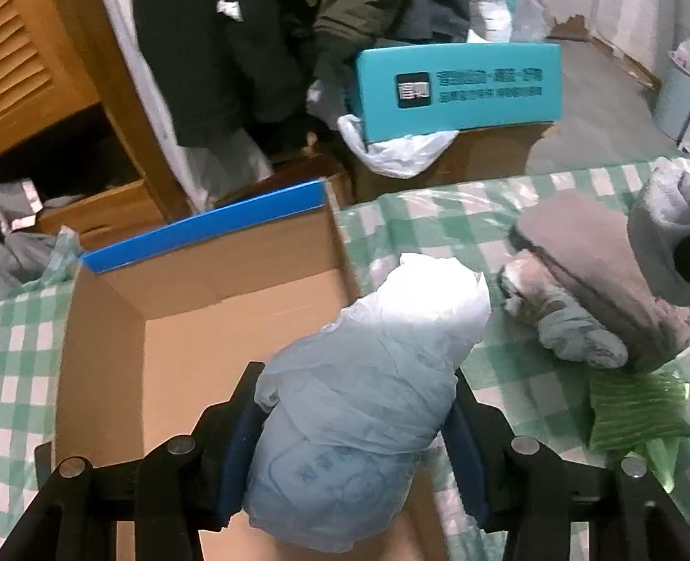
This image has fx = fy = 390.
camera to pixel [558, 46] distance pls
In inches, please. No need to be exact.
around 18 in
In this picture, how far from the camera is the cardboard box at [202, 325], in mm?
around 352 mm
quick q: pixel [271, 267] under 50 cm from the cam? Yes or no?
yes
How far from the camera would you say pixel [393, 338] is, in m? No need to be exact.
around 0.10 m
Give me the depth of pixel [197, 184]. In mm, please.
around 703 mm
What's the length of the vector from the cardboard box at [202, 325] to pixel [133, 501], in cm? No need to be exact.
around 30 cm
